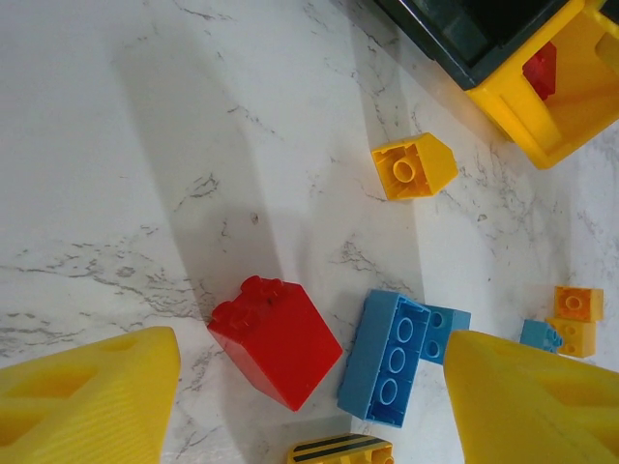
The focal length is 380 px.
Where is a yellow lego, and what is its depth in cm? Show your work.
Location: (416, 166)
Edge pixels: (381, 179), (452, 155)
Size in pixels = √((452 - 381)² + (179 - 155)²) = 75 px
Real size ≈ 4.1 cm
Depth = focal length · real size / size in pixels = 380 · 4.1 / 75 = 20.8 cm
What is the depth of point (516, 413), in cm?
6.3
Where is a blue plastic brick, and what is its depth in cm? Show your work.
Location: (383, 360)
Edge pixels: (367, 420), (400, 294)
Size in pixels = √((400 - 367)² + (420 - 294)²) = 130 px
Real size ≈ 6.4 cm
Depth = focal length · real size / size in pixels = 380 · 6.4 / 130 = 18.7 cm
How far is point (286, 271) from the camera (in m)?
0.179
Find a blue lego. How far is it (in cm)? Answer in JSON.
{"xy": [538, 333], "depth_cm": 32.7}
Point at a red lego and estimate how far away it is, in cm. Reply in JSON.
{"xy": [272, 331], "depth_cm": 13.7}
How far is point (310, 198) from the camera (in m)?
0.189
